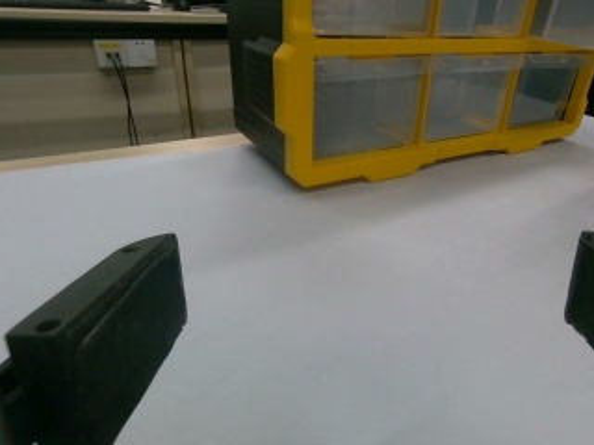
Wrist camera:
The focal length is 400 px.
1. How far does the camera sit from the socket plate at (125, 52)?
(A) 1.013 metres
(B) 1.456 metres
(B) 1.456 metres
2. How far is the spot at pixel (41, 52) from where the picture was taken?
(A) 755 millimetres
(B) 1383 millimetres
(B) 1383 millimetres
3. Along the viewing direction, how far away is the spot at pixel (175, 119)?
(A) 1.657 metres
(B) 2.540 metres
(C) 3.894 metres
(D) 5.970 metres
(A) 1.657 metres
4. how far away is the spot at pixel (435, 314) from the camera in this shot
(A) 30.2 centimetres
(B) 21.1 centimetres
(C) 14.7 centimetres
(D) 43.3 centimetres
(B) 21.1 centimetres
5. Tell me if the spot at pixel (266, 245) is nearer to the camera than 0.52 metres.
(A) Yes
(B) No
(A) Yes
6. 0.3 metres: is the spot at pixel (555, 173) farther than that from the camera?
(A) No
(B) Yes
(B) Yes
